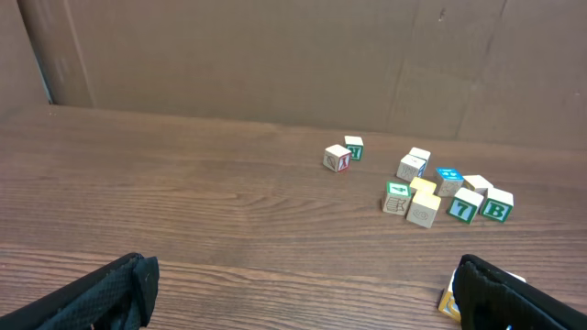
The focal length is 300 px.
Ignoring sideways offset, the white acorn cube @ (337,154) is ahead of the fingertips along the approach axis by 14 inches.
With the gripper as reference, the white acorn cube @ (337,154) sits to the right.
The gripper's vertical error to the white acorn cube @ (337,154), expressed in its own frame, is 5 inches down.
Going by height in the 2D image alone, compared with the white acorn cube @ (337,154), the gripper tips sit lower.
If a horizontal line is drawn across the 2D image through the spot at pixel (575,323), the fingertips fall above it.
